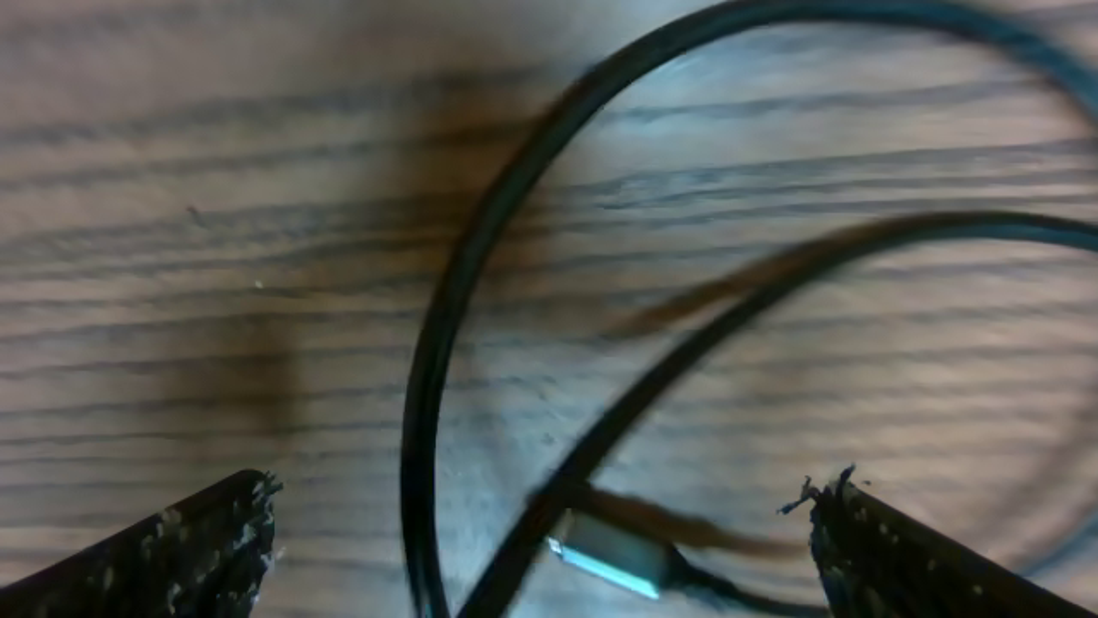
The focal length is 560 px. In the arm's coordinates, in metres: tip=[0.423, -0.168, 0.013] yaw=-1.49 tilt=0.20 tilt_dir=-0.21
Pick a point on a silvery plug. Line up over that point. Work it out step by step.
Silvery plug: at (609, 563)
Going straight down, the gripper lands at: (541, 458)
Gap right in the picture ≈ 0.013 m
Gap up in the picture ≈ -0.020 m
Picture right, in the arm's axes = (cos(yaw), sin(yaw)) = (cos(-1.49), sin(-1.49)) = (0.081, -0.997)
Picture up, in the arm's axes = (-sin(yaw), cos(yaw)) = (0.997, 0.081)
Move = gap right × picture right + gap up × picture up = 0.013 × (0.081, -0.997) + (-0.020) × (0.997, 0.081) = (-0.019, -0.015) m
Target = tip + move = (0.423, -0.168) + (-0.019, -0.015) = (0.404, -0.183) m
Length of the move = √((-0.019)² + (-0.015)²) = 0.024 m
Lined up before moving (within 0.02 m)? 0.024 ≥ 0.02, so no
